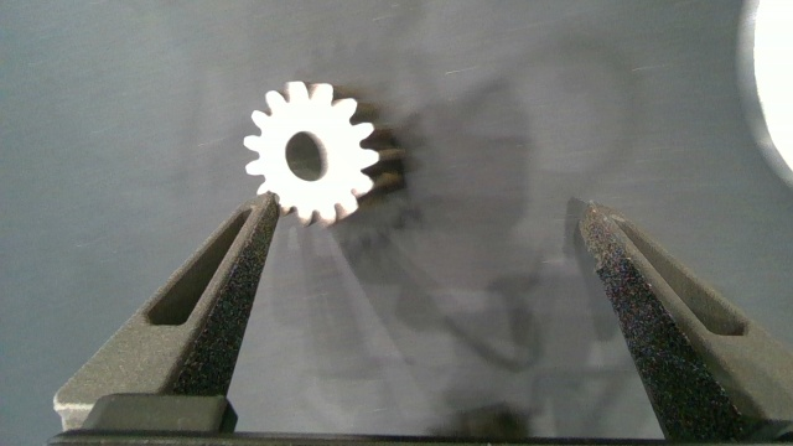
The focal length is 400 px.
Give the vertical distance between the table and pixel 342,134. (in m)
0.02

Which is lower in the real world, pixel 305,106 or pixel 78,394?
pixel 305,106

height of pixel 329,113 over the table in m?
0.02

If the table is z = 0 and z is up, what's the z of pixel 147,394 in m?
0.08

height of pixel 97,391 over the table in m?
0.08

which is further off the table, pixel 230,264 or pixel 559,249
pixel 230,264

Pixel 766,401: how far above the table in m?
0.07

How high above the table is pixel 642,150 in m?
0.00

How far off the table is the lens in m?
0.14

